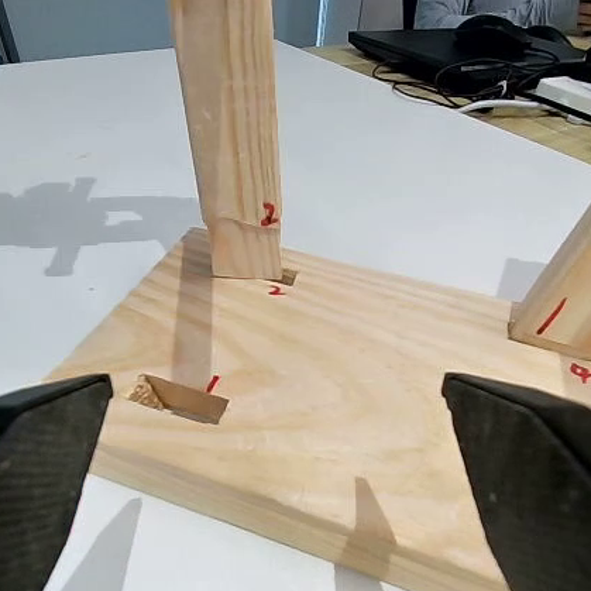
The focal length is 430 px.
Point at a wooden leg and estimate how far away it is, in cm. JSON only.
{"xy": [223, 30], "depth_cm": 15.3}
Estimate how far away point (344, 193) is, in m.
0.324
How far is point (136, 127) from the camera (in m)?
0.400
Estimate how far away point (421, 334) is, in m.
0.187
